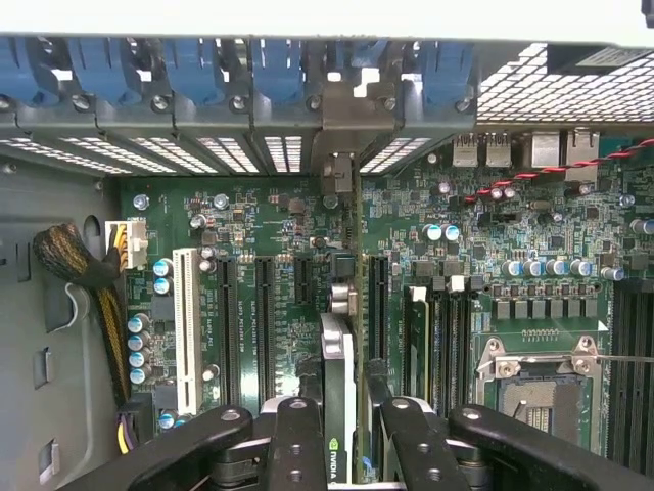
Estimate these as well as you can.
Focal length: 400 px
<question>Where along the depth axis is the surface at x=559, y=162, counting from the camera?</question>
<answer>about 20.0 cm</answer>
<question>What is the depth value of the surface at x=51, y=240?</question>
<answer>about 14.5 cm</answer>
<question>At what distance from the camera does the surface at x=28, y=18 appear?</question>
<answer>about 6.4 cm</answer>
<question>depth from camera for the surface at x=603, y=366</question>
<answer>about 23.4 cm</answer>
